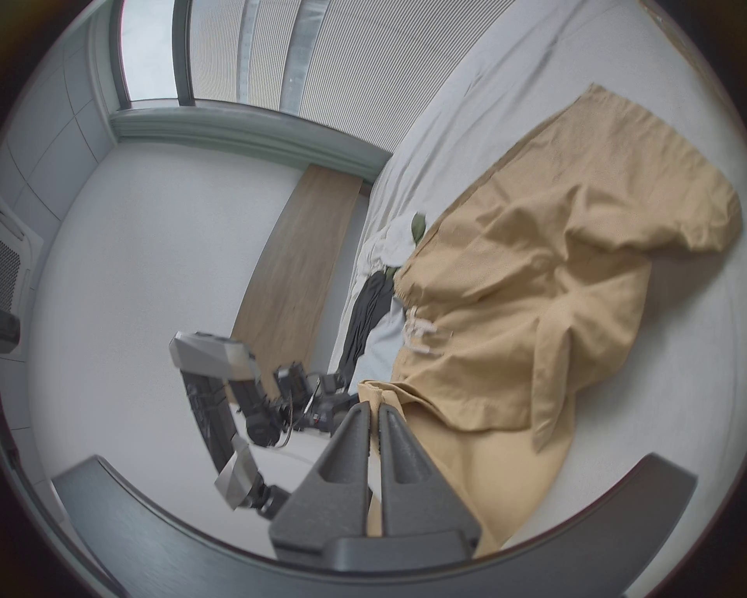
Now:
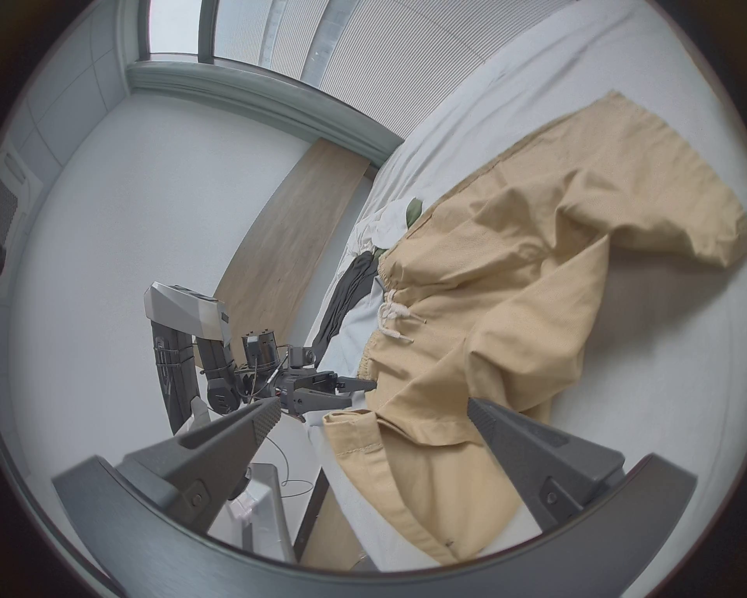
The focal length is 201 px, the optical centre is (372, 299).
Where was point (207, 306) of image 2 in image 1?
[234, 349]
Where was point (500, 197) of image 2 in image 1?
[507, 216]
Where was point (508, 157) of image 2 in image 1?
[503, 166]
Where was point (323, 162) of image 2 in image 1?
[317, 187]
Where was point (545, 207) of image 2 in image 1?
[553, 224]
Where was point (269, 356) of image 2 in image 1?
[301, 386]
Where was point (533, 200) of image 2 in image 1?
[540, 219]
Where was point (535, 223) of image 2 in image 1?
[545, 237]
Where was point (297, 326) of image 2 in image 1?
[318, 348]
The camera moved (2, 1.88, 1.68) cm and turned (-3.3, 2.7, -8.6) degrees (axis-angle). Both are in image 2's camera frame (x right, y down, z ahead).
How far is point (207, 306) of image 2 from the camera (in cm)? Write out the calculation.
Match in image 1: (234, 349)
Lens distortion: too large to triangulate
Depth ≈ 26.2 cm
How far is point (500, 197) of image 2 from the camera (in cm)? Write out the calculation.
Match in image 1: (507, 216)
Lens distortion: too large to triangulate
Depth ≈ 14.5 cm
